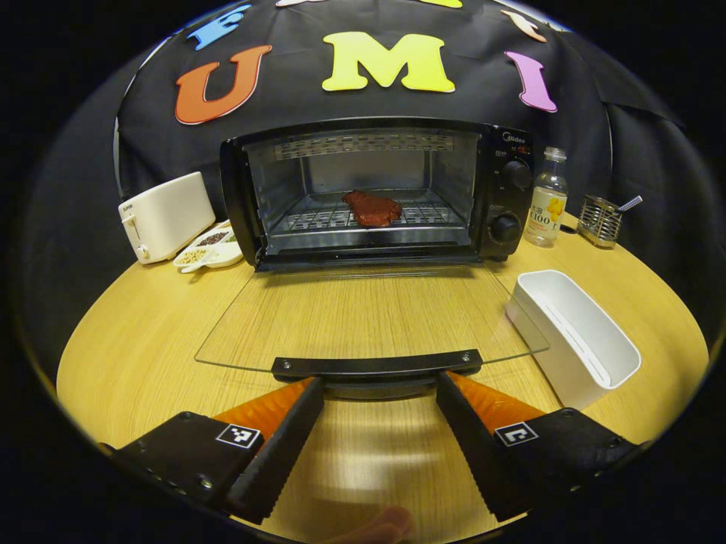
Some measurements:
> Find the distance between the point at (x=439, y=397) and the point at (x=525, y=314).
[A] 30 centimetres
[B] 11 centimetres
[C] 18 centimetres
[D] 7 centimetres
[B] 11 centimetres
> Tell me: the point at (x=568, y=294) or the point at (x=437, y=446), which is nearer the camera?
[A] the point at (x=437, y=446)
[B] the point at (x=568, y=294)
[A] the point at (x=437, y=446)
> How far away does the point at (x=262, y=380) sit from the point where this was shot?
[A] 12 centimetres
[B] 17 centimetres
[B] 17 centimetres
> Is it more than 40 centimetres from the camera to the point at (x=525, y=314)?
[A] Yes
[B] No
[B] No
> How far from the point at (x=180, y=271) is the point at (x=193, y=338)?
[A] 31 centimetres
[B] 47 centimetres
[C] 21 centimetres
[C] 21 centimetres
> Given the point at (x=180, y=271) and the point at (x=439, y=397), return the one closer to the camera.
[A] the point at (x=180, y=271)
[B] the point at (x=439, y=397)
[B] the point at (x=439, y=397)
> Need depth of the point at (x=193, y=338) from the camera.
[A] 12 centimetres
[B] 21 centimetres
[B] 21 centimetres
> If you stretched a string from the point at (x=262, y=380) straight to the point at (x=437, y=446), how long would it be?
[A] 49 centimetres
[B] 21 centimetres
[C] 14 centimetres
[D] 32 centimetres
[C] 14 centimetres
